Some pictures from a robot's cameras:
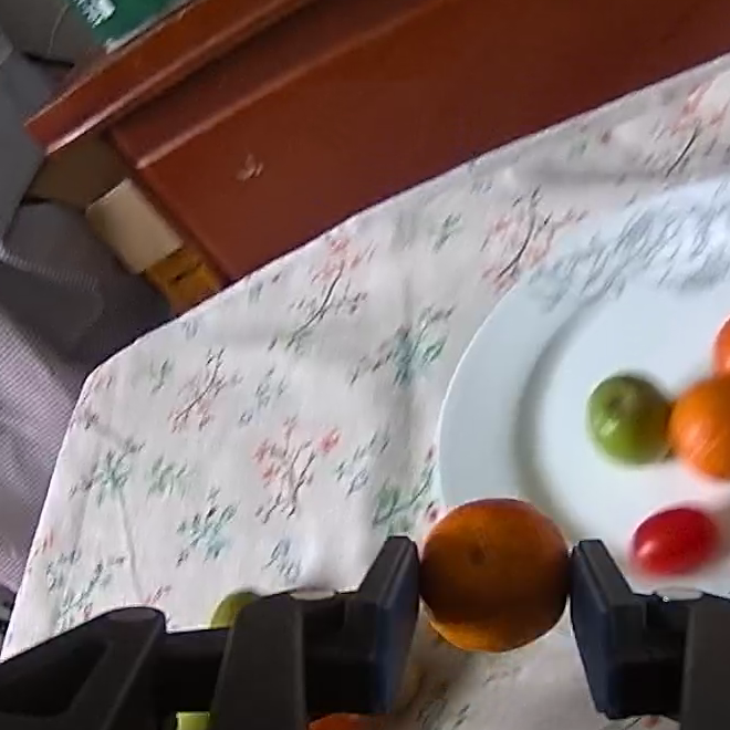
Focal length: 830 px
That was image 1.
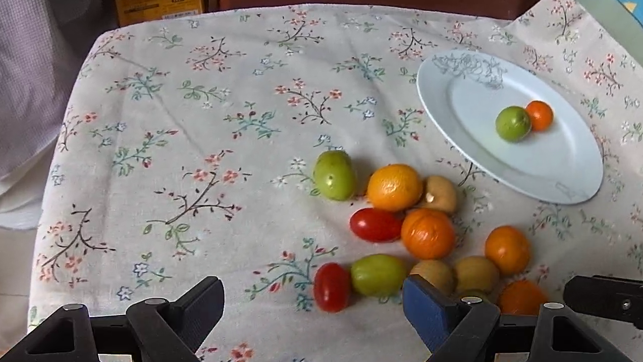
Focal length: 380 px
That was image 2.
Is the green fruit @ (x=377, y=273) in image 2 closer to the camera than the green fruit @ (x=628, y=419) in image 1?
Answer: Yes.
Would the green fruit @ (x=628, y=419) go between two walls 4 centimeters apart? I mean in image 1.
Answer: Yes.
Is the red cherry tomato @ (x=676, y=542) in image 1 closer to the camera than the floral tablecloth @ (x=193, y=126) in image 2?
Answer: Yes.
